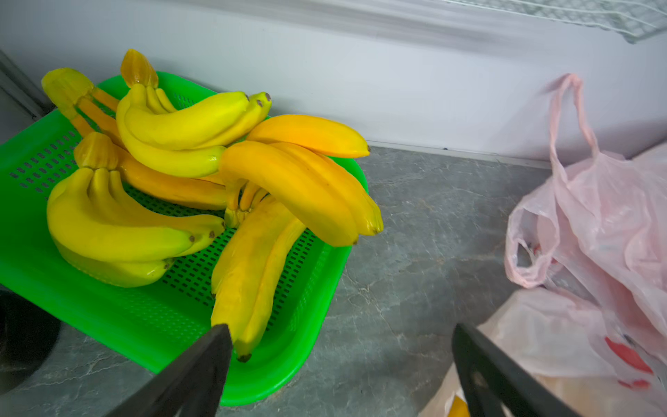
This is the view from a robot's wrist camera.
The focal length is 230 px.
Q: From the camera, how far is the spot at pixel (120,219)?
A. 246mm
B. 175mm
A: A
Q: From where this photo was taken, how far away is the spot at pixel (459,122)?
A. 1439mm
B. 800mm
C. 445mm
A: C
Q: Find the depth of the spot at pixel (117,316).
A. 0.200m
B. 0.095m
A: A
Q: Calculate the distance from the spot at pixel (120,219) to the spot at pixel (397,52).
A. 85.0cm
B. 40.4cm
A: B
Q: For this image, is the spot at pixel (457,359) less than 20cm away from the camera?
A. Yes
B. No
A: A
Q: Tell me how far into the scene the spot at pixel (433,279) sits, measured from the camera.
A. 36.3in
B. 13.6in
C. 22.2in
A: B
